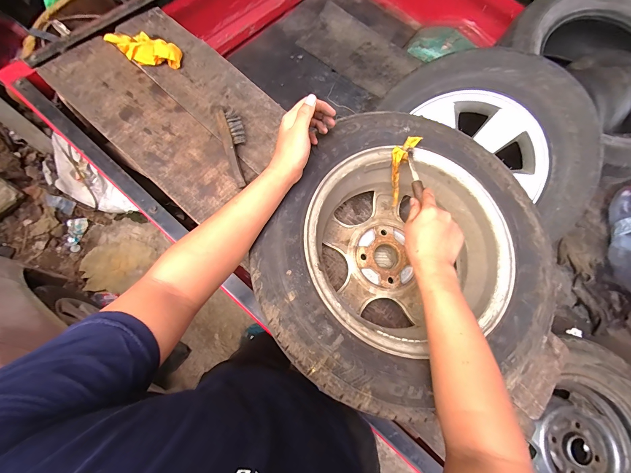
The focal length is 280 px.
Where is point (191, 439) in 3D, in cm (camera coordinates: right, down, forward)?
(-9.1, 15.0, 20.4)

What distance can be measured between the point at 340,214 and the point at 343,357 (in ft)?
1.063

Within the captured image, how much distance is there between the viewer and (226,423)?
0.236 metres

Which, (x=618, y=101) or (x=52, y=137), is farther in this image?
(x=52, y=137)

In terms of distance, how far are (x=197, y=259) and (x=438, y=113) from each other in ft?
2.197

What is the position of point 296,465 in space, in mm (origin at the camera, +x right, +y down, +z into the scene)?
(-16, 192, 231)

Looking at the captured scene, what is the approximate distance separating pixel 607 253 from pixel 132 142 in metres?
1.525

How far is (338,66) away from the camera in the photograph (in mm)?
1134

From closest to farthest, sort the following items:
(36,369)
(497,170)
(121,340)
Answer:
(36,369) → (121,340) → (497,170)

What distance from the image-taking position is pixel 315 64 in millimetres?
1130

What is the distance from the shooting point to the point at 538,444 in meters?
0.685

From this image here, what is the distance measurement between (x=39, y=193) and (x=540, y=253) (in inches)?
73.53

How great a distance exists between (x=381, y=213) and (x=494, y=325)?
29.2cm

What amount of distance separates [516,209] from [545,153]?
22.5cm

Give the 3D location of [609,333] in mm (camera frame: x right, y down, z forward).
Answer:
(985, 325, 926)

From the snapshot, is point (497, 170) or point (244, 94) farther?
point (244, 94)

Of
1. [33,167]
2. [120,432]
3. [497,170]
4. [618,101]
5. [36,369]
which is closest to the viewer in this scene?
[120,432]

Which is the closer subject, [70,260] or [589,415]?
[589,415]

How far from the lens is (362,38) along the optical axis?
1168 mm

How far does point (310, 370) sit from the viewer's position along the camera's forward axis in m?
0.382

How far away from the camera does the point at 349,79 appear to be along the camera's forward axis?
112.8 centimetres

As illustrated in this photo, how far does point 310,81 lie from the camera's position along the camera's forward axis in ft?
3.648

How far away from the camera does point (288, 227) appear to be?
0.427 m
